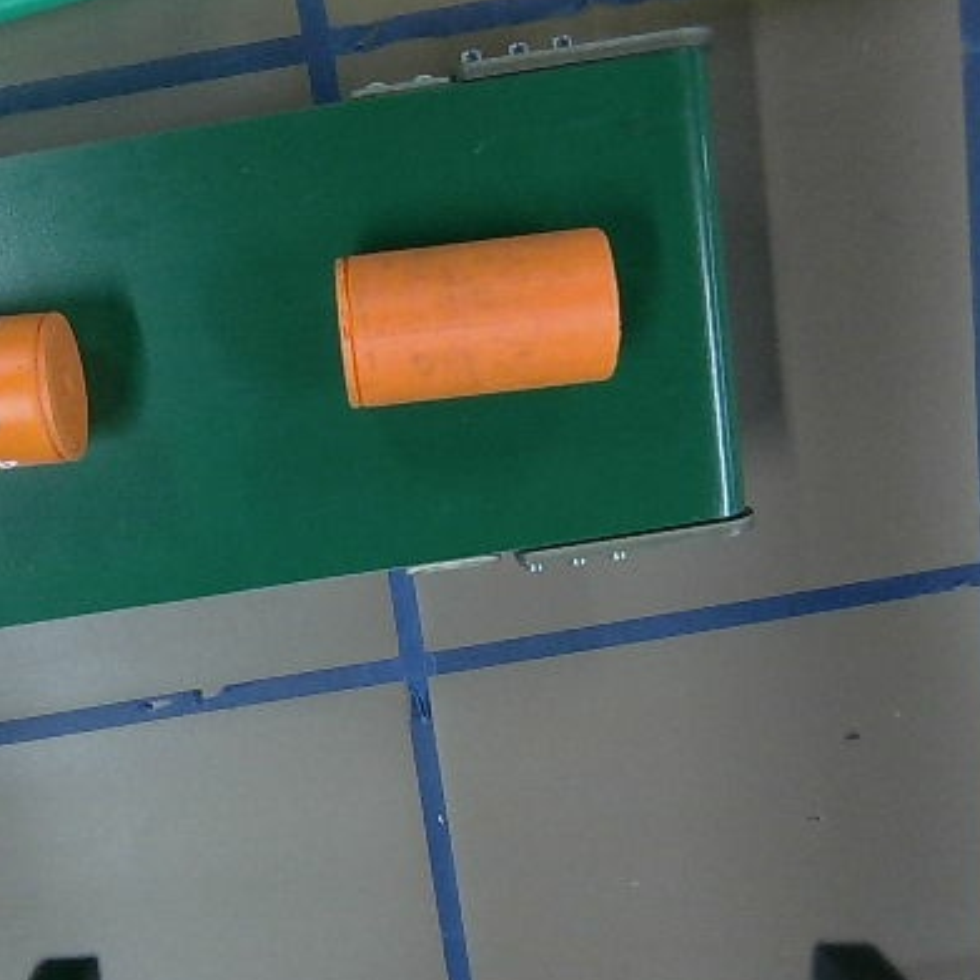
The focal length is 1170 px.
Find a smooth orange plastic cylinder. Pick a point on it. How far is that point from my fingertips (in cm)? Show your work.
Where the fingertips would meet: at (449, 976), depth ≈ 16.0 cm
Smooth orange plastic cylinder: at (495, 317), depth ≈ 34.5 cm
Ahead = object depth - fingertip depth = 34.5 - 16.0 = 18.5 cm
Right of the fingertips ≈ 2.7 cm
Down from the fingertips ≈ -12.9 cm
Total distance = sqrt(ahead^2 + right^2 + down^2) = sqrt(18.5^2 + 2.7^2 + (-12.9)^2) = 22.7 cm
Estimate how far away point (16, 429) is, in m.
0.350
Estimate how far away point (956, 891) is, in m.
0.501
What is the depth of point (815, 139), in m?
0.429
